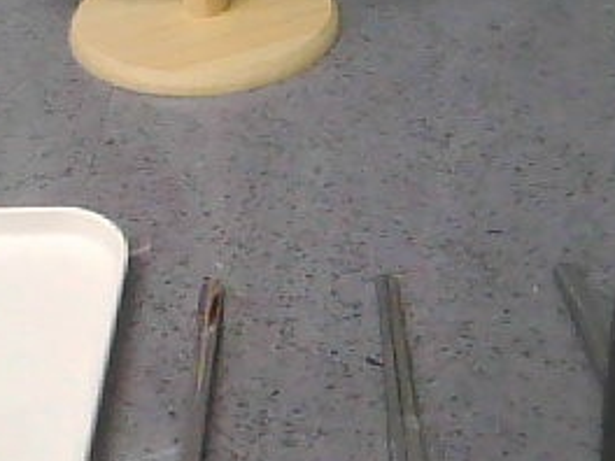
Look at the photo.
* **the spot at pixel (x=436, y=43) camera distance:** 61 cm
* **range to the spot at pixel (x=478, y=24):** 62 cm
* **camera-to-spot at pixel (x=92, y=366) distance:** 42 cm
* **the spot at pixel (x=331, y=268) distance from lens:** 46 cm
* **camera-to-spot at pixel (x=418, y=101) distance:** 56 cm
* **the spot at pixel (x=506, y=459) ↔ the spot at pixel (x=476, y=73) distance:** 25 cm
